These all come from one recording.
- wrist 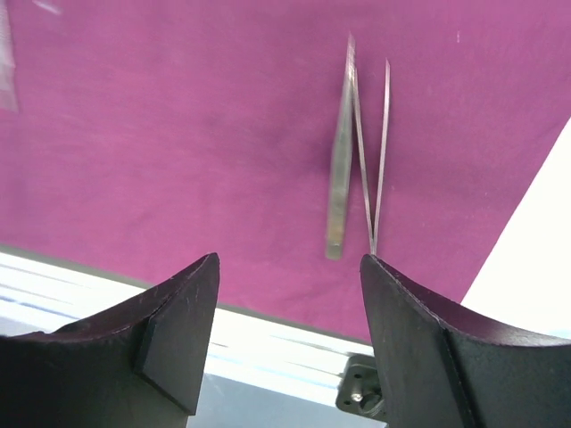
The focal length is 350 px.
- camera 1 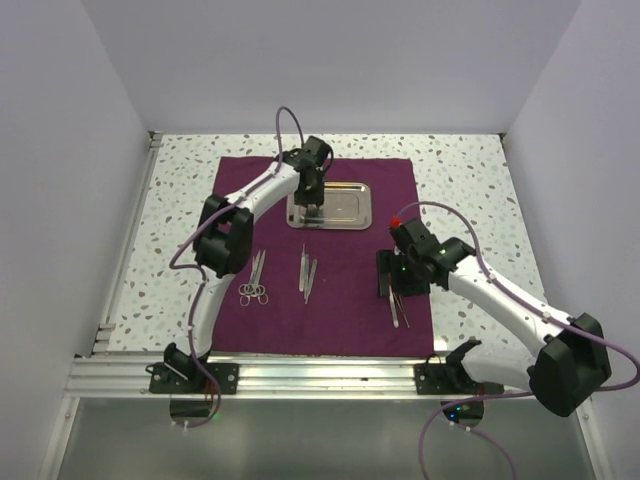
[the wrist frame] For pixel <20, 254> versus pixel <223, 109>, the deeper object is pixel <20, 254>.
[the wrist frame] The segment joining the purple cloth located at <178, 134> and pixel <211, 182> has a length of 3.5 centimeters.
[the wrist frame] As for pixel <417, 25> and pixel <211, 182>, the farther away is pixel <211, 182>.
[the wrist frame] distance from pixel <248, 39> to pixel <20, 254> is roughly 28.2 centimeters
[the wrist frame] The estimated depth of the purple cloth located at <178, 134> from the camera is 21.3 centimeters.
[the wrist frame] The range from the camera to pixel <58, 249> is 29.2 centimeters.
